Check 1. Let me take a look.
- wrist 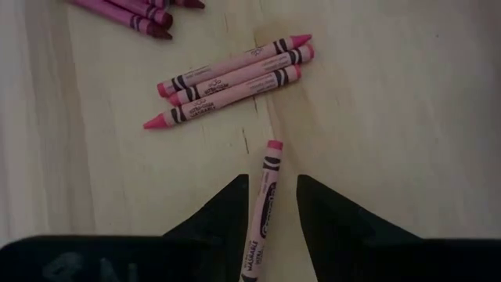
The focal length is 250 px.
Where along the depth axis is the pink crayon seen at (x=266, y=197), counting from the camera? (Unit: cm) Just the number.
13.1

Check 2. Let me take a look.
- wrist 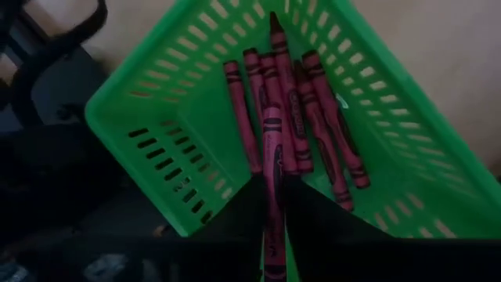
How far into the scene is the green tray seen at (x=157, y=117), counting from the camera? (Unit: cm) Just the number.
15.0

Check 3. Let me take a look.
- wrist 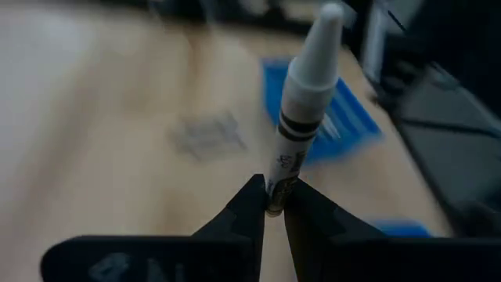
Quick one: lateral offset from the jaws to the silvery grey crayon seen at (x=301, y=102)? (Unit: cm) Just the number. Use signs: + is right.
+0.1

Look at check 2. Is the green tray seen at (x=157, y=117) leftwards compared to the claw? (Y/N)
Y

